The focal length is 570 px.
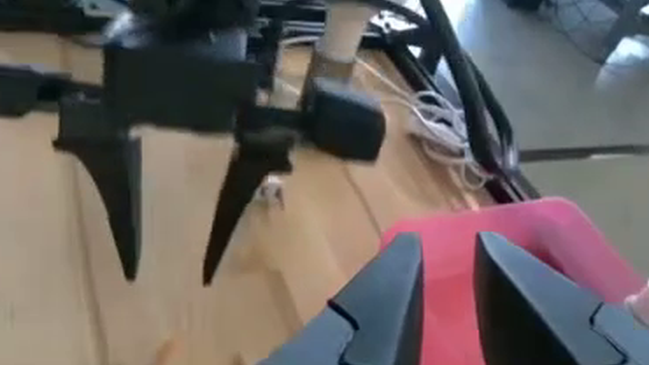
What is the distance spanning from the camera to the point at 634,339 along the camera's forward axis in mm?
62

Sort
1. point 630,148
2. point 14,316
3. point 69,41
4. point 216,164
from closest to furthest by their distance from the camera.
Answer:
point 14,316, point 216,164, point 69,41, point 630,148

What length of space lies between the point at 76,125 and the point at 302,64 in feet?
1.270

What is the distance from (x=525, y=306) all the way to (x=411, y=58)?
628 millimetres

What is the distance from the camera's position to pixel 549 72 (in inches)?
112.58

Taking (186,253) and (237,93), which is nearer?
(237,93)

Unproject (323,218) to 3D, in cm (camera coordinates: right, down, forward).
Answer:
(0.1, 2.8, 46.4)

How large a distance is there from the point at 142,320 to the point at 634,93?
10.527 ft

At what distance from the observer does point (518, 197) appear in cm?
52.7

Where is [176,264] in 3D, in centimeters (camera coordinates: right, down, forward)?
(-9.7, 5.4, 40.1)

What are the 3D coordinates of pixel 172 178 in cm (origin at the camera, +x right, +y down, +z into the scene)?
(-11.4, -0.4, 45.9)

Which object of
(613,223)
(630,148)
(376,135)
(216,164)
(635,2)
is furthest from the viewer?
(635,2)

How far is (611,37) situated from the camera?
3097 mm

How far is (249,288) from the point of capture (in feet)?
1.314

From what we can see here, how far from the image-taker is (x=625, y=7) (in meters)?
3.013

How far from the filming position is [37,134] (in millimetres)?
459

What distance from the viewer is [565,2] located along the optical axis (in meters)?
3.394

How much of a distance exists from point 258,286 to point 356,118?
0.175 meters

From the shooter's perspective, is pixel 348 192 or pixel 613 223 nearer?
pixel 348 192

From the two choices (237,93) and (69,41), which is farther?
(69,41)

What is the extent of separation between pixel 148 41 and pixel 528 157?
7.229ft

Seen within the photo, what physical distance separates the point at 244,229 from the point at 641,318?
283 millimetres

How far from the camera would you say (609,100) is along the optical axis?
2794 millimetres
